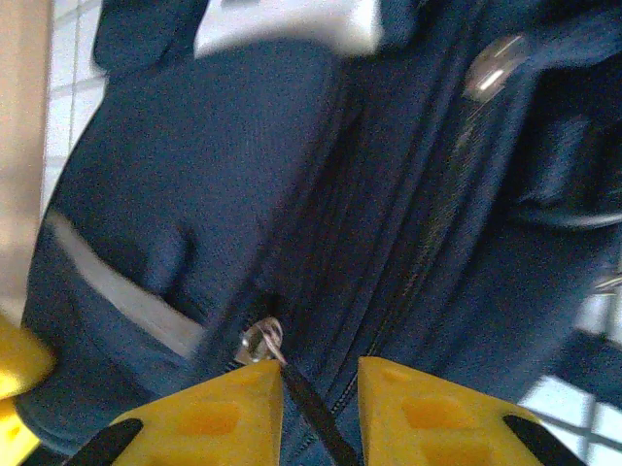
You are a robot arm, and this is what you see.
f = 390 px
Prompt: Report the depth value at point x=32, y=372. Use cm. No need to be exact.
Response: In this image, the depth of point x=32, y=372 is roughly 14 cm.

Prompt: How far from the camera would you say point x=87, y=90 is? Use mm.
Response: Along the camera's viewing axis, point x=87, y=90 is 484 mm out.

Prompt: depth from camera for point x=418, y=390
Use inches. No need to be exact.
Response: Point x=418, y=390 sits 3 in from the camera.

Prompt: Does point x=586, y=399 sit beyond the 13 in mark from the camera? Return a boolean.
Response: False

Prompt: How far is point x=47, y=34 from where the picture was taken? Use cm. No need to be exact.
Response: The distance between the lens and point x=47, y=34 is 59 cm.

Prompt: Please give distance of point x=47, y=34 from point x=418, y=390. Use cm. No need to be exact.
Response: The segment joining point x=47, y=34 and point x=418, y=390 has a length of 75 cm.

